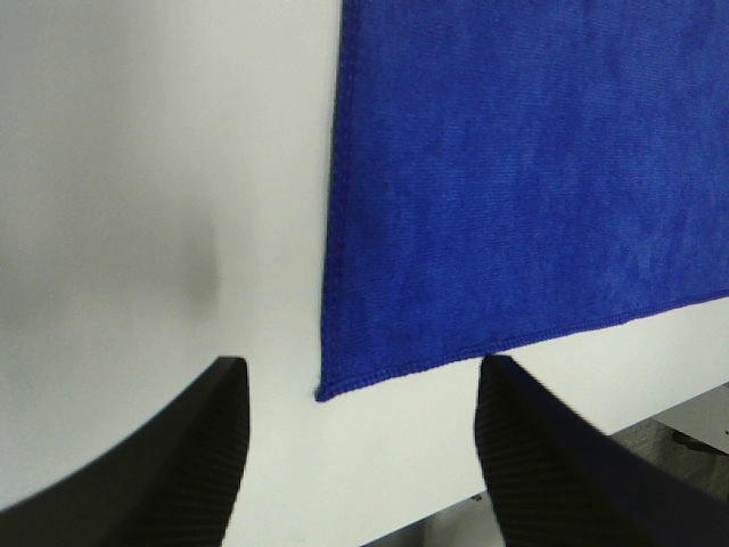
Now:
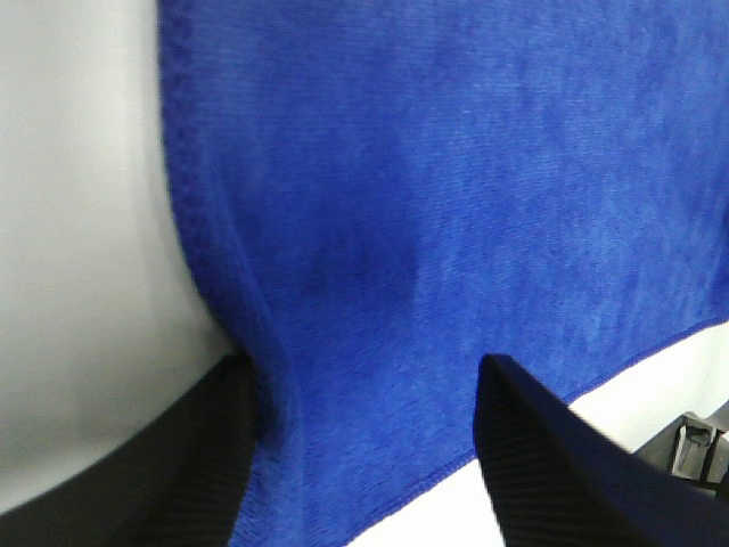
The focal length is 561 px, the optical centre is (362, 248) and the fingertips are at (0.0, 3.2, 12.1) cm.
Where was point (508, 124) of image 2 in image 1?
[576, 51]
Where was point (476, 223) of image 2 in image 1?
[550, 129]
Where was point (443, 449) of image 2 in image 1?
[517, 321]
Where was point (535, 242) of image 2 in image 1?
[597, 159]
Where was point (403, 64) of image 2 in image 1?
out of view
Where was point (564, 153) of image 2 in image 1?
[621, 86]
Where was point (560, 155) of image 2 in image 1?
[618, 88]
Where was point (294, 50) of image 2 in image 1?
out of view
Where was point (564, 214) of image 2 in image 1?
[621, 141]
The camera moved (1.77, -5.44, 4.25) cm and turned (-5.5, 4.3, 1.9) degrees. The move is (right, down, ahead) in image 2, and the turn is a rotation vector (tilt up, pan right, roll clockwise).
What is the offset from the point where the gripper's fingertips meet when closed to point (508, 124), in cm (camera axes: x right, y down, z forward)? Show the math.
In image 1: (576, 51)
Lens distortion: small
Corrected for the turn = (576, 51) rotated by (5.5, -4.3, -1.9) degrees = (529, -12)
Disparity in y = -12 − 124 = -136 px
Pixels from centre = -12 − 248 = -260 px
Depth = (focal length × move down − pixels from centre × move ahead) / disparity = (561 × (-5.44) − (-260) × 4.25) / (-136) = (-3051.84 − (-1105)) / (-136) = -1946.84 / (-136) = 14.3 cm
Right of the camera = (x − centre x) × depth / focal length = (508 − 362) × 14.3 / 561 = 3.7 cm
Down from the camera = (y − centre y) × depth / focal length = (124 − 248) × 14.3 / 561 = -3.2 cm
Offset = (right, down, depth) − fingertips = (3.7, -3.2, 14.3) − (0.0, 3.2, 12.1) = (3.7, -6.4, 2.2) cm
If I closed now, would that point be between the fingertips? no
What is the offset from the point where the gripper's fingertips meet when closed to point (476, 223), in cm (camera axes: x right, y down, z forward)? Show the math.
In image 1: (550, 129)
Lens distortion: small
Corrected for the turn = (550, 129) rotated by (5.5, -4.3, -1.9) degrees = (503, 69)
Disparity in y = 69 − 223 = -154 px
Pixels from centre = 69 − 248 = -179 px
Depth = (focal length × move down − pixels from centre × move ahead) / disparity = (561 × (-5.44) − (-179) × 4.25) / (-154) = (-3051.84 − (-760.75)) / (-154) = -2291.09 / (-154) = 14.9 cm
Right of the camera = (x − centre x) × depth / focal length = (476 − 362) × 14.9 / 561 = 3.0 cm
Down from the camera = (y − centre y) × depth / focal length = (223 − 248) × 14.9 / 561 = -0.7 cm
Offset = (right, down, depth) − fingertips = (3.0, -0.7, 14.9) − (0.0, 3.2, 12.1) = (3.0, -3.9, 2.8) cm
If I closed now, would that point be between the fingertips? no
